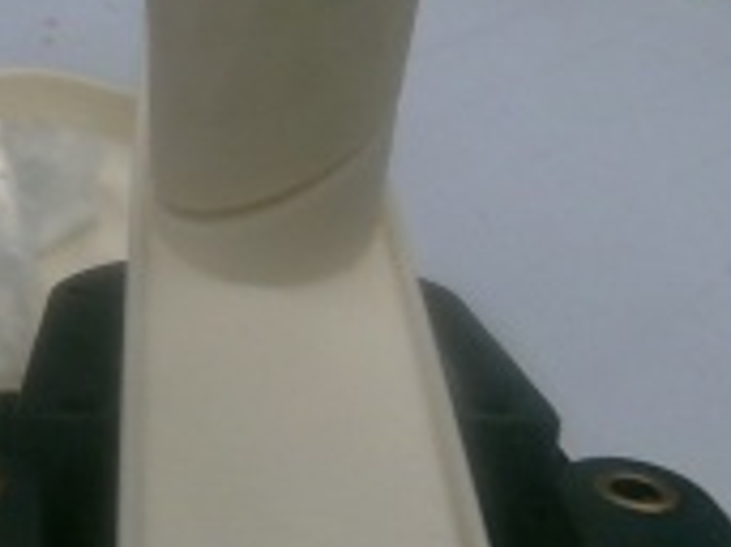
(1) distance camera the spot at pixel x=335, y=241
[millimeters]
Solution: 97 mm, roughly.
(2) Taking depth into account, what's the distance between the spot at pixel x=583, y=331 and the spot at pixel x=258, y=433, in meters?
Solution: Approximately 0.164 m.
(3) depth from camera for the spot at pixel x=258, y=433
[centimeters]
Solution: Close to 8.0 cm.
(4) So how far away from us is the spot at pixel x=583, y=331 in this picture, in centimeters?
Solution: I'd say 23.3 cm.
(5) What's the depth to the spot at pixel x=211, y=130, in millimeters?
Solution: About 90 mm from the camera.
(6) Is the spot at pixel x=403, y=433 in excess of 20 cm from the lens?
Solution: No
